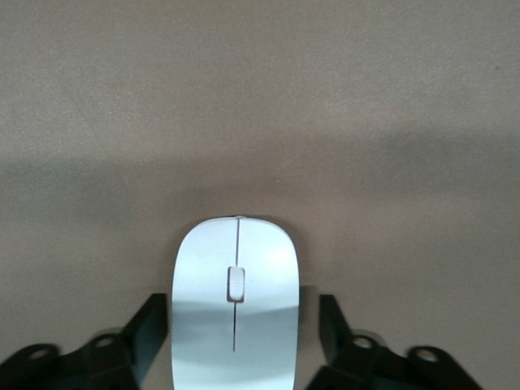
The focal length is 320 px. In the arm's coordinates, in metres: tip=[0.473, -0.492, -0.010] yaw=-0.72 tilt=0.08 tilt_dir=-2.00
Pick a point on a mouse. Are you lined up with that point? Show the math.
Mouse: at (236, 305)
Going straight down, the gripper lands at: (242, 317)
Error right in the image ≈ -0.001 m
Error up in the image ≈ 0.021 m
Image right, in the arm's axes = (cos(yaw), sin(yaw)) = (cos(-0.72), sin(-0.72)) = (0.752, -0.659)
Image up, in the arm's axes = (-sin(yaw), cos(yaw)) = (0.659, 0.752)
Move = error right · image right + error up · image up = -0.001 · (0.752, -0.659) + 0.021 · (0.659, 0.752) = (0.013, 0.016) m
Target = tip + move = (0.473, -0.492) + (0.013, 0.016) = (0.486, -0.476) m
Distance to move = √(0.013² + 0.016²) = 0.021 m
Lined up (within 0.02 m)? 0.021 ≥ 0.02, so no
